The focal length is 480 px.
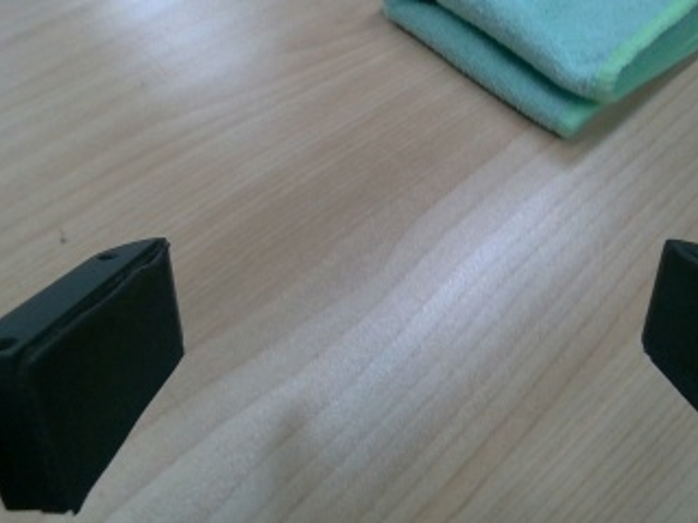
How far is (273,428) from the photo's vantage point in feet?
0.457

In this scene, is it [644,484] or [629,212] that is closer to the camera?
[644,484]

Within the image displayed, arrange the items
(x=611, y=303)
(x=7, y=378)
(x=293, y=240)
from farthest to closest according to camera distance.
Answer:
(x=293, y=240)
(x=611, y=303)
(x=7, y=378)

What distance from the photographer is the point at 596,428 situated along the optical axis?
5.08 inches

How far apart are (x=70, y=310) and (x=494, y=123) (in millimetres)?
165

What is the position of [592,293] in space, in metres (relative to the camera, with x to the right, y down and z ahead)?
(0.079, 0.010, 0.148)

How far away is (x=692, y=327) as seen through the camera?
69 mm

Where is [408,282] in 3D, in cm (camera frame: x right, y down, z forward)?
(2.0, 0.7, 15.6)

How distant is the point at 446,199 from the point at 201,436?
111 millimetres

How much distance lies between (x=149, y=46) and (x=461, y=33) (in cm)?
14.3

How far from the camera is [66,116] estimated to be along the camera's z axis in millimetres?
209

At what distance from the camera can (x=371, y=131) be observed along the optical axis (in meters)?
0.189

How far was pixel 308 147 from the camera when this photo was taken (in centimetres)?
18.8

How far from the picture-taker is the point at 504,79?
0.184 meters

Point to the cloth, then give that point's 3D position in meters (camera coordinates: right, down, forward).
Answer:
(574,51), at (0.083, -0.078, 0.168)

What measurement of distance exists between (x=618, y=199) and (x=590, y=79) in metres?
0.043

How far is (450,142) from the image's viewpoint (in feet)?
0.597

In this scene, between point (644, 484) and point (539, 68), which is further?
point (539, 68)
